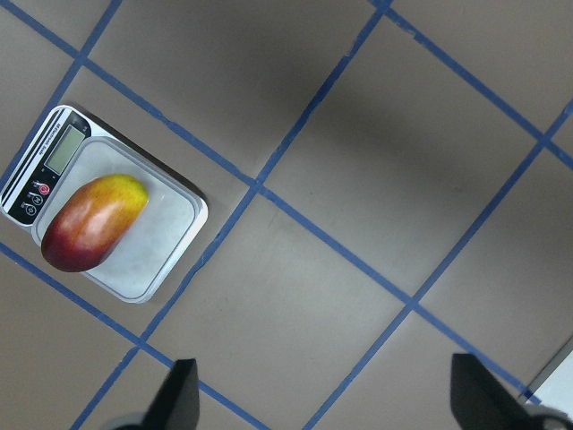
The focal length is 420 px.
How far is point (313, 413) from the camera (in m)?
0.526
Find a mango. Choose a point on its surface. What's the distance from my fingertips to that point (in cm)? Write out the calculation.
Where the fingertips would meet: pixel (321, 365), depth ≈ 16.0 cm
Mango: pixel (88, 227), depth ≈ 40.2 cm
Ahead = object depth - fingertip depth = 40.2 - 16.0 = 24.2 cm
Right of the fingertips ≈ -20.7 cm
Down from the fingertips ≈ -4.7 cm
Straight-line distance = sqrt(ahead^2 + right^2 + down^2) = sqrt(24.2^2 + (-20.7)^2 + (-4.7)^2) = 32.2 cm
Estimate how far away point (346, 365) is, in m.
0.517
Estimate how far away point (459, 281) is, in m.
0.501
